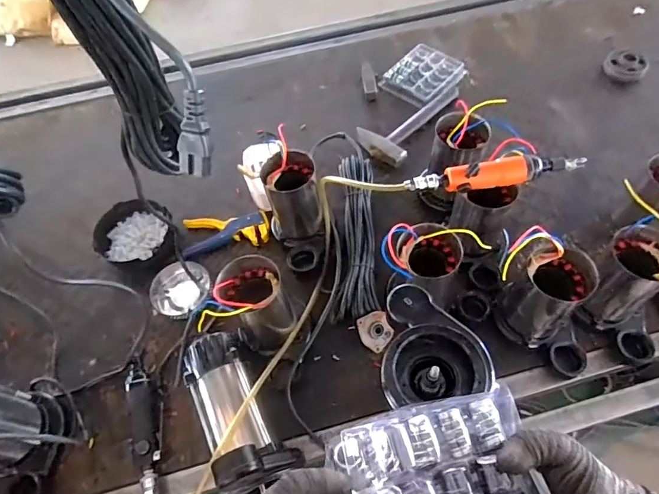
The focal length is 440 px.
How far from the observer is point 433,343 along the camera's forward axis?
0.509 metres

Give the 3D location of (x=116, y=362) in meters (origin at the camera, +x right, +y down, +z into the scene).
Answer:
(-0.370, 0.203, 0.766)

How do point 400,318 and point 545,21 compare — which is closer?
point 400,318

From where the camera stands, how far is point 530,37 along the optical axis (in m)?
1.152

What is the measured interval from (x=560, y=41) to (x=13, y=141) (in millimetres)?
1377

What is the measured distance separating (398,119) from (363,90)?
10.8cm

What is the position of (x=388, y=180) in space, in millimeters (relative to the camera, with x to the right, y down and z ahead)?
(123, -137, 906)

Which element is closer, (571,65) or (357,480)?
(357,480)

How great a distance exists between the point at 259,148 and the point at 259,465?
0.555 meters

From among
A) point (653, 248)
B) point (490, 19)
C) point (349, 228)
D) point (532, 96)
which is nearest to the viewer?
point (653, 248)

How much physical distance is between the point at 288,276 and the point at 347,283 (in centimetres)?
12.9

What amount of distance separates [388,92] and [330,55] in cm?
21.1

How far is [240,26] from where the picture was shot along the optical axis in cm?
251.8

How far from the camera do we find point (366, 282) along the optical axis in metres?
0.732

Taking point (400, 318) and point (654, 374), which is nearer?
point (400, 318)

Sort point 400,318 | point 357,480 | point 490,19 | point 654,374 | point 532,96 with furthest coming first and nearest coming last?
point 654,374 > point 490,19 > point 532,96 > point 400,318 > point 357,480

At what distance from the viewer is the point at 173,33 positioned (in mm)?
2483

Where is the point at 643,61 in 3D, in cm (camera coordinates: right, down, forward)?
(75.2, -44.3, 103.2)

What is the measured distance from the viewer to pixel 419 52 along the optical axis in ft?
3.602

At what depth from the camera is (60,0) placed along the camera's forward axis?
339 millimetres

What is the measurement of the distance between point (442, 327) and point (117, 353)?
586 millimetres

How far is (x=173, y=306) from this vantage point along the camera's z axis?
807mm

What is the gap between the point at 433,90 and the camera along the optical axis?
40.26 inches
